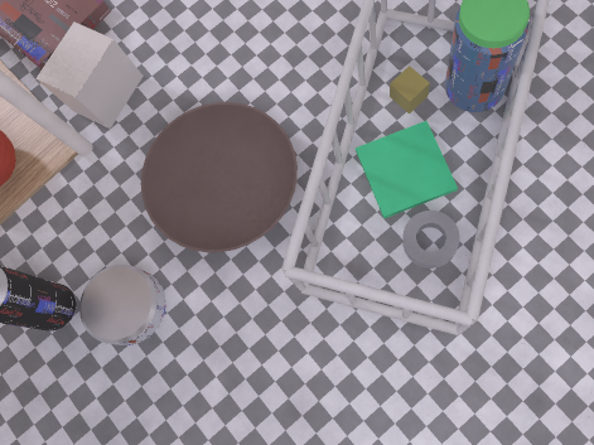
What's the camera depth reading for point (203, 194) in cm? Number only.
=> 71.0
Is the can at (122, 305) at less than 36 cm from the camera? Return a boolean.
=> false
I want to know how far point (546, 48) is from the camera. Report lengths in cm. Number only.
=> 69.6
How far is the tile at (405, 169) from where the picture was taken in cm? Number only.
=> 67.4
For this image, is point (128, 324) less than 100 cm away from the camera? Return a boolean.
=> true
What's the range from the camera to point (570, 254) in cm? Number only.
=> 63.1
